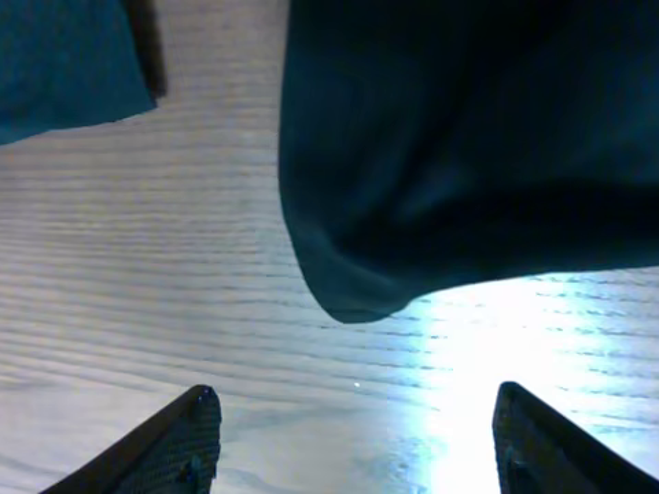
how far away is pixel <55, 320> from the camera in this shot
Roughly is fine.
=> Its depth is about 20 cm.
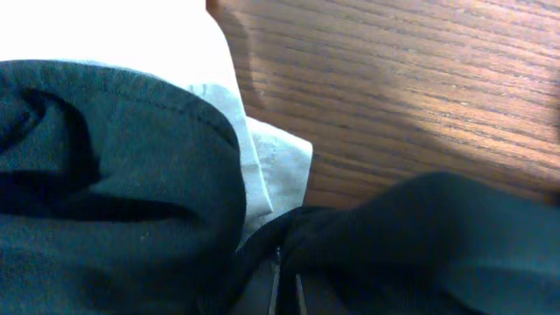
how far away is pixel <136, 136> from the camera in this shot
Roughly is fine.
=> Its depth is about 7 cm.
